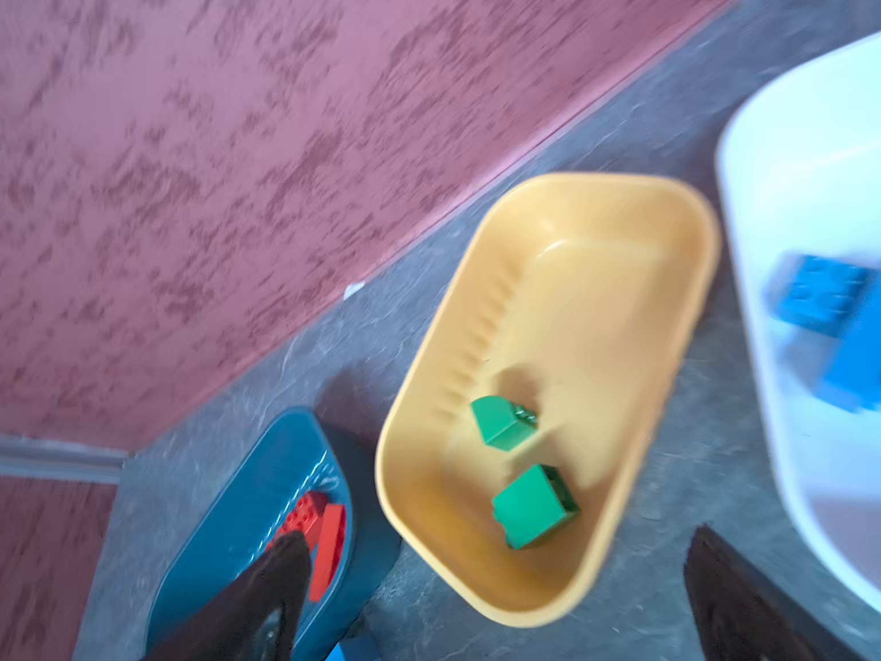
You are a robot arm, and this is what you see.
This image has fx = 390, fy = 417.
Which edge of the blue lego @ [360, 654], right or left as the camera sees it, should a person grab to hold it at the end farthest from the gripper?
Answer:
Left
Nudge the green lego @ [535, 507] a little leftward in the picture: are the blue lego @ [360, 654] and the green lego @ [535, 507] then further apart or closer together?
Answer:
Closer together
